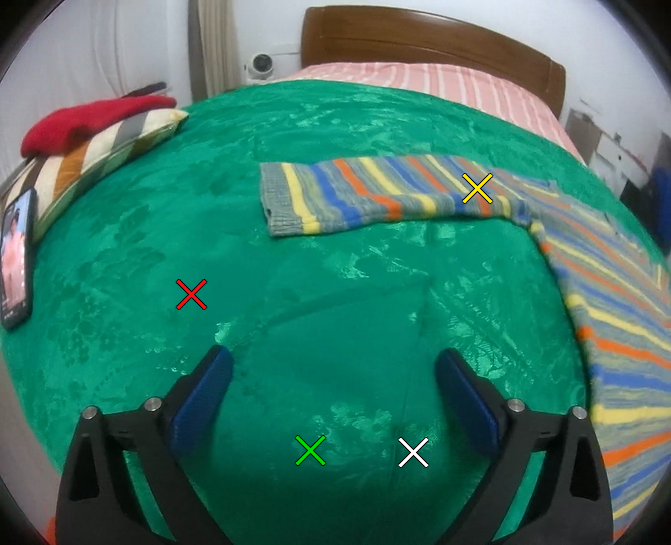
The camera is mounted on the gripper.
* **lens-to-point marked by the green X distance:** 9 centimetres
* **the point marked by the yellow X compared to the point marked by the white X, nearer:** the point marked by the white X
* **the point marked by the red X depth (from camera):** 13 centimetres
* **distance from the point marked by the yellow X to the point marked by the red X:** 27 centimetres
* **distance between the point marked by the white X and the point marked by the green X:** 4 centimetres
